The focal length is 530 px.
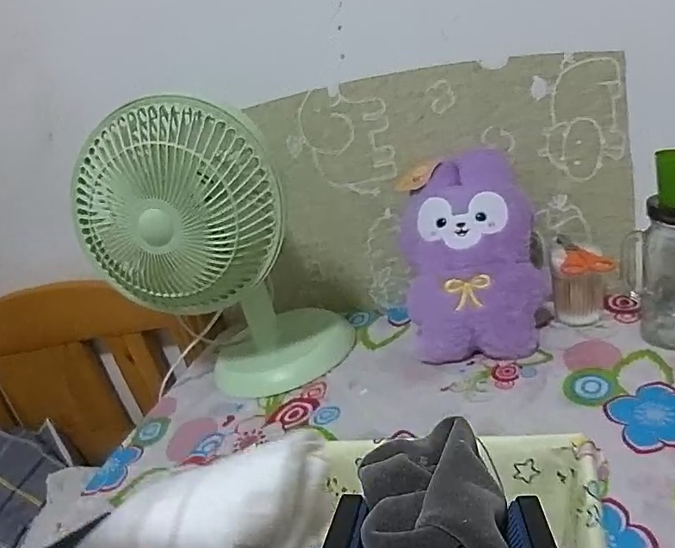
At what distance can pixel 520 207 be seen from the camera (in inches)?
19.85

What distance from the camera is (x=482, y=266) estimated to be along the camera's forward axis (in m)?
0.486

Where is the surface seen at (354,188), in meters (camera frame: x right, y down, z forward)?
(0.018, -0.102, 0.630)

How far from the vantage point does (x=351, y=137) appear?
606 millimetres

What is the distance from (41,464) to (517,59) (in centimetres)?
102.1

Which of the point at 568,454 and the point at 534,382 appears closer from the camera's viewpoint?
the point at 568,454

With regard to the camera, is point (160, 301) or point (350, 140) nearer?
point (160, 301)

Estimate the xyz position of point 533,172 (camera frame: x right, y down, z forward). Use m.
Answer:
(0.209, -0.118, 0.551)

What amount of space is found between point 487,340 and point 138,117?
0.380 m

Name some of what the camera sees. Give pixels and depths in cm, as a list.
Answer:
- pale yellow fabric bin [579,477]: 21.0 cm
- bunched grey cloth [437,546]: 8.8 cm

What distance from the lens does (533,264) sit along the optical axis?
50.4 cm

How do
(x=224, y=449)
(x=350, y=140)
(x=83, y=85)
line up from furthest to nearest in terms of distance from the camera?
(x=83, y=85), (x=350, y=140), (x=224, y=449)

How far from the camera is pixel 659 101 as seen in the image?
0.471 meters

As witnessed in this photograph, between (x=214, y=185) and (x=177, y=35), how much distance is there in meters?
0.322

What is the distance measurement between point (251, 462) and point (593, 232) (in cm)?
52.2

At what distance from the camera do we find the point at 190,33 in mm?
614

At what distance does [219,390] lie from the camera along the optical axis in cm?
58.6

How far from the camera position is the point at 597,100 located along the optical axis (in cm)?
49.7
